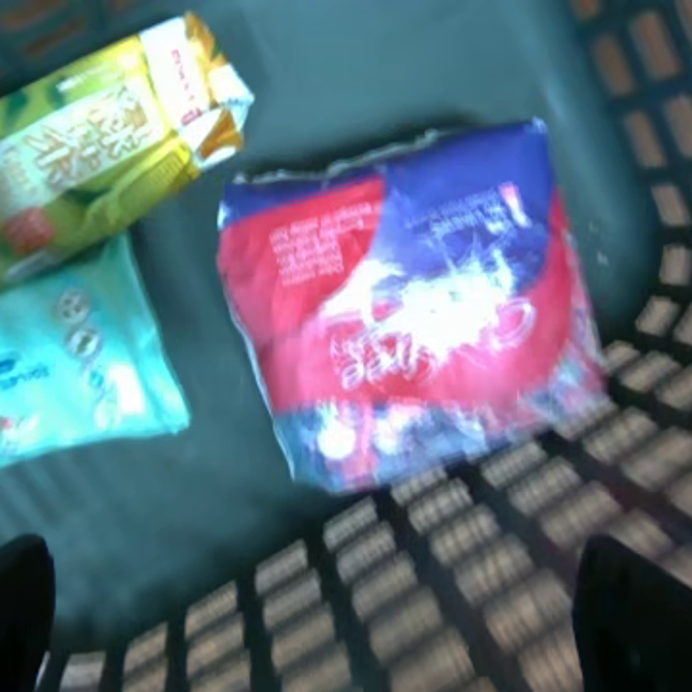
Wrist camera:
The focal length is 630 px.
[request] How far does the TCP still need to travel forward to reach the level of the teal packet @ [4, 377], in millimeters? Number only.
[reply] 146
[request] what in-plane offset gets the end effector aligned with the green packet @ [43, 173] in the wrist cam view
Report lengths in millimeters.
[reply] left: 93, up: 30
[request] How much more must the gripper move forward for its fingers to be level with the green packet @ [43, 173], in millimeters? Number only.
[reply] 157
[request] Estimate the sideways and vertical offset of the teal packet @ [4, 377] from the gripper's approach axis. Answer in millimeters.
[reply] left: 119, down: 47
